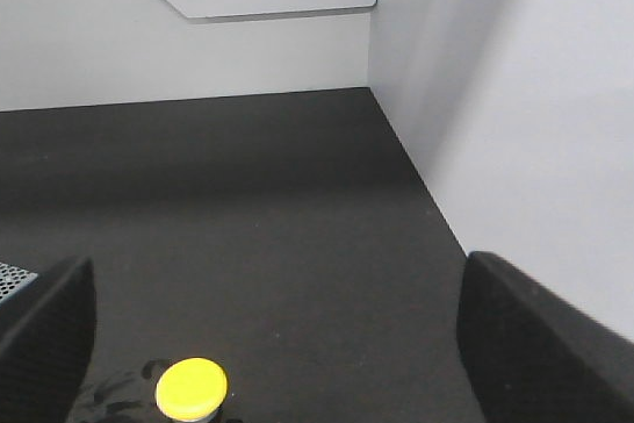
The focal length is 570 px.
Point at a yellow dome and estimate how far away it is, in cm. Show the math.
Pixel: (193, 388)
Opposite edges: (156, 389), (227, 389)
Span in the image = 227 − 156 = 71 px
Real span ≈ 3.9 cm
Distance = focal length × real span ÷ span in the image = 570 × 3.9 ÷ 71 = 31.3 cm
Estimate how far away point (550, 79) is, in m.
0.354
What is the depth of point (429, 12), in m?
0.571
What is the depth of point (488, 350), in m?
0.107
